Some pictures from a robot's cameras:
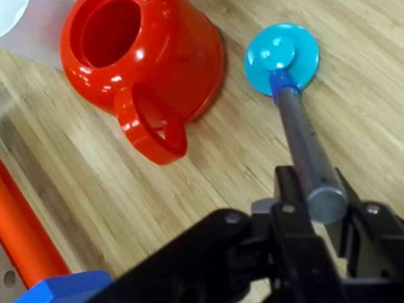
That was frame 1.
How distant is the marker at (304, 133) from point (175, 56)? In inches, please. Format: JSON {"result_in": 4.6}
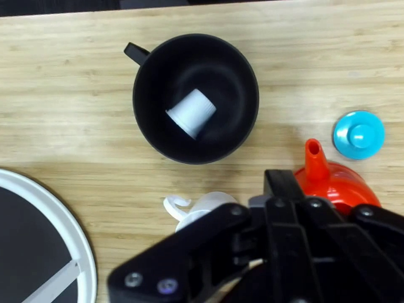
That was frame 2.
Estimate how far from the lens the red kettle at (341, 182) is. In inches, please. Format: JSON {"result_in": 12.0}
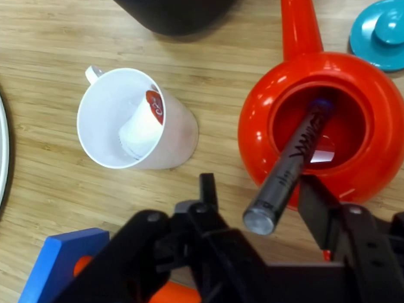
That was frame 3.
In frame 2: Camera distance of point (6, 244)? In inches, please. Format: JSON {"result_in": 18.1}
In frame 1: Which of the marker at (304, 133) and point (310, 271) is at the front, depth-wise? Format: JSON {"result": "point (310, 271)"}
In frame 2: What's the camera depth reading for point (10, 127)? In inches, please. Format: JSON {"result_in": 17.8}
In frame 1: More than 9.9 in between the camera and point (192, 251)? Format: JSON {"result": false}
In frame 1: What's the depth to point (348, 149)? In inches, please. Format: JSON {"result_in": 10.4}
